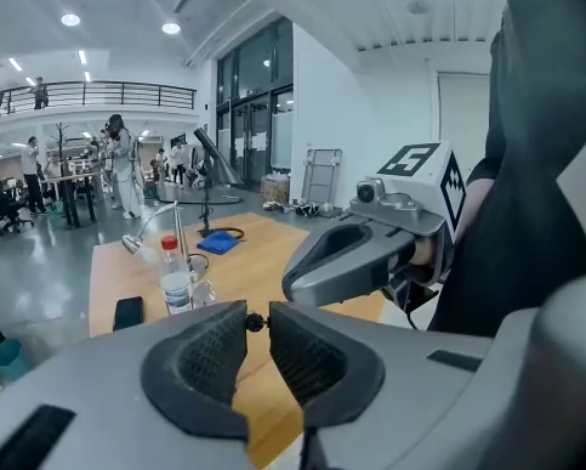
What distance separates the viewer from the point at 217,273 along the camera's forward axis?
23.29 inches

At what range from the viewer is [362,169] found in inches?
107.61

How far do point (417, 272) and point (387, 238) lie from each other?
0.187 ft

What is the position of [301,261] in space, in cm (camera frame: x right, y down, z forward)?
(0.7, 2.2, 15.5)

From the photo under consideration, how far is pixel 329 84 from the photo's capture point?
260.0cm

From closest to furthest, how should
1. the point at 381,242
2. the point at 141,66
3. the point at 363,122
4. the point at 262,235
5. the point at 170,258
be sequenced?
the point at 381,242 < the point at 170,258 < the point at 262,235 < the point at 363,122 < the point at 141,66

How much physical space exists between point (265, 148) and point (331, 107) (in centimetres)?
199.7

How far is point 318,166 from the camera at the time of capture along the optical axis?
3127 mm

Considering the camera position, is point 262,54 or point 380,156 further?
point 262,54

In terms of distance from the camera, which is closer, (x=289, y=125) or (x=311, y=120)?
(x=311, y=120)

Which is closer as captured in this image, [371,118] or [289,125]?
[371,118]

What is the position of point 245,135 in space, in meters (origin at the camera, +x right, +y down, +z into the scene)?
(-1.215, -2.704, 4.394)

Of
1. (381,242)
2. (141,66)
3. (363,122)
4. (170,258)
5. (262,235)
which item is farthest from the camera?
(141,66)

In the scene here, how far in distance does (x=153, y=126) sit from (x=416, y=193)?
6.817m

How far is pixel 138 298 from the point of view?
0.390 m

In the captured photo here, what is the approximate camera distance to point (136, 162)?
1916 millimetres

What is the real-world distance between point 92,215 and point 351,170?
425.2cm

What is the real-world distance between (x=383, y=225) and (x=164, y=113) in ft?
22.447

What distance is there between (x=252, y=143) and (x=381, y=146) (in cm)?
321.6

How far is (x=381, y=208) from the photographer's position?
0.173 metres

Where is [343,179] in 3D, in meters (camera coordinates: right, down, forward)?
(0.854, -0.897, 2.933)

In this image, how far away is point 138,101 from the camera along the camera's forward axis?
3.378 meters

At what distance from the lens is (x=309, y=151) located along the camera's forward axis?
316.6 cm
